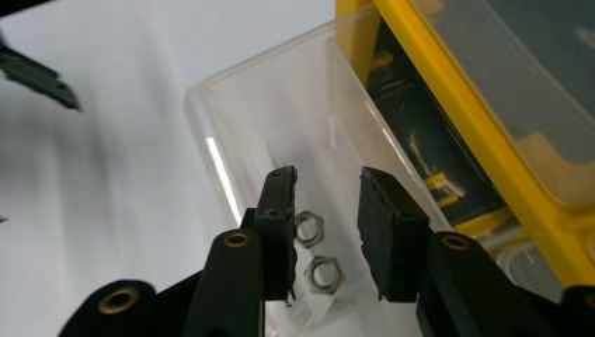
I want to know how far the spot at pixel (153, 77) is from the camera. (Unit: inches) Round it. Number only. 11
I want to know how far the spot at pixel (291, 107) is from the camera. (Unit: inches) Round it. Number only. 8
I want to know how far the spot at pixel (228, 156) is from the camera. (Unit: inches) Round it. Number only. 5
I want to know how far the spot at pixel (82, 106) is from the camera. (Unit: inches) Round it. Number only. 11
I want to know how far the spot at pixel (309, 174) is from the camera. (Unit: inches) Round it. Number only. 9
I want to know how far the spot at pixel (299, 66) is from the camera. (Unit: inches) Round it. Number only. 6
